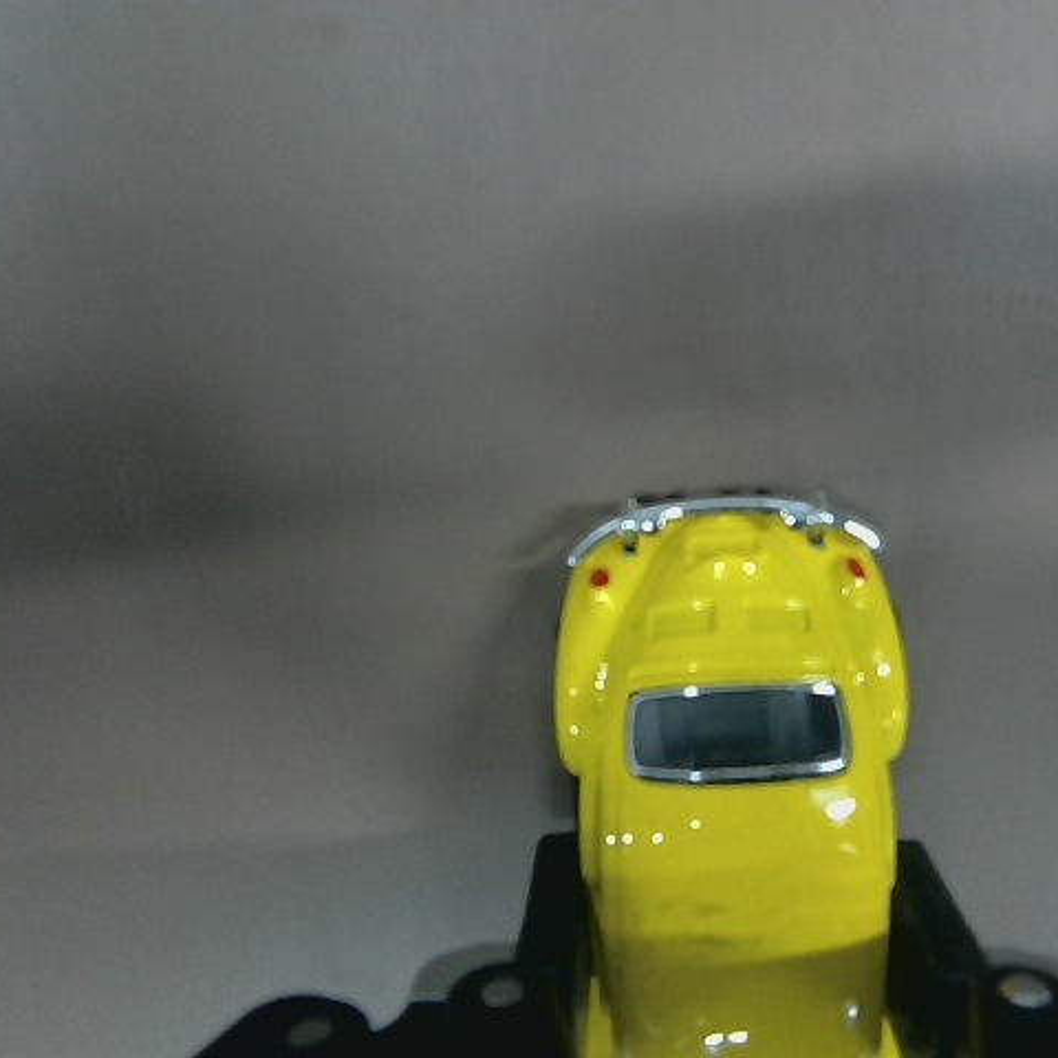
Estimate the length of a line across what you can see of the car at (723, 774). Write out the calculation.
Physical size ~ 4.1 cm
Endpoints: (579, 775), (889, 773)
Size in the image = sqrt((889 - 579)**2 + (775 - 773)**2) = 310 px
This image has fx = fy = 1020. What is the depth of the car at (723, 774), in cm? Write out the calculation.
Depth = focal length * physical size / size in the image = 1020 * 4.1 / 310 = 13.5 cm
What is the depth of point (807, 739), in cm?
12.9
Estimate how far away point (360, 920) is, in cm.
16.5
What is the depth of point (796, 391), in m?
0.139
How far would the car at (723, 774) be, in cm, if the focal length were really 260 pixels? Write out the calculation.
Depth = focal length * physical size / size in the image = 260 * 4.1 / 310 = 3.4 cm
